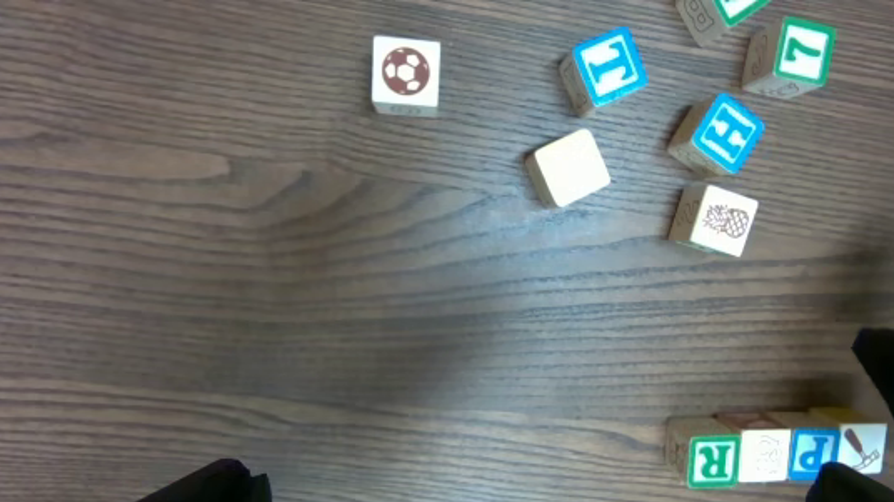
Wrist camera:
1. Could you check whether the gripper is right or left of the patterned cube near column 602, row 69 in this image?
left
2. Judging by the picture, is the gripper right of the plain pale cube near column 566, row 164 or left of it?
left
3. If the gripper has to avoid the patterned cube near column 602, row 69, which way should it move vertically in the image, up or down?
down
